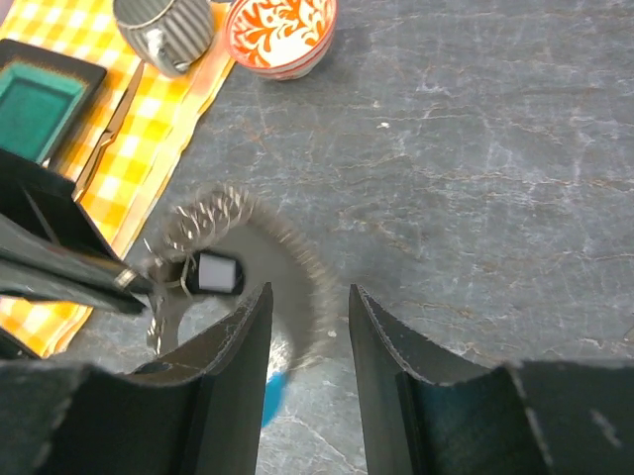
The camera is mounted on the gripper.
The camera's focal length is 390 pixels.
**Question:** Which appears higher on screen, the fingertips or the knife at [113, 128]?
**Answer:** the knife at [113, 128]

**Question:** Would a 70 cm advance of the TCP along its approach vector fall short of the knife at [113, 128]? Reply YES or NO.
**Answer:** NO

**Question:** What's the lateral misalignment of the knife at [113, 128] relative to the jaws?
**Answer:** 9 in to the left

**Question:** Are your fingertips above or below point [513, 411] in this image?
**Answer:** above

